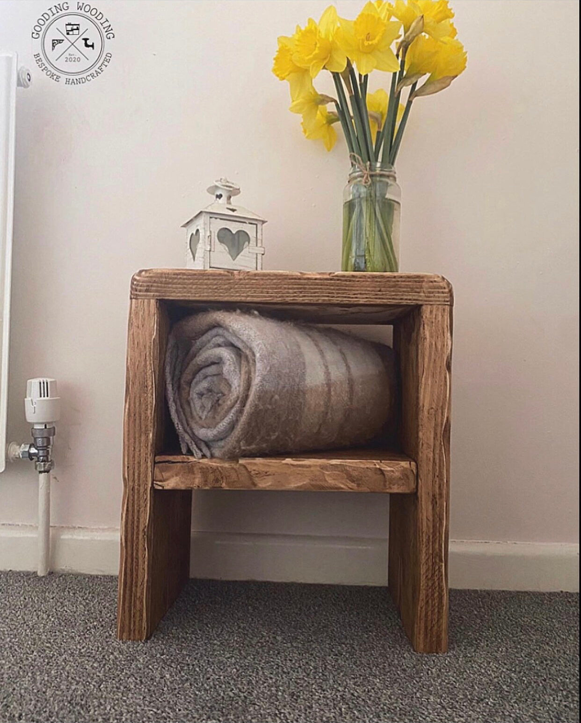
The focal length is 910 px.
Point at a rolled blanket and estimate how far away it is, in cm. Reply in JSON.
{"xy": [274, 386], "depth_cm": 100.3}
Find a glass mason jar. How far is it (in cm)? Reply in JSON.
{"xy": [371, 219], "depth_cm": 112.8}
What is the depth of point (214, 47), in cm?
130.7
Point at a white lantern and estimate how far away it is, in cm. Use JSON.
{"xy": [224, 234], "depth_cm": 112.3}
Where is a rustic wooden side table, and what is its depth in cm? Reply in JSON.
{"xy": [306, 471], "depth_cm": 101.8}
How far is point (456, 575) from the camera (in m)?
1.260
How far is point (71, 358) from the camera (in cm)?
130.7
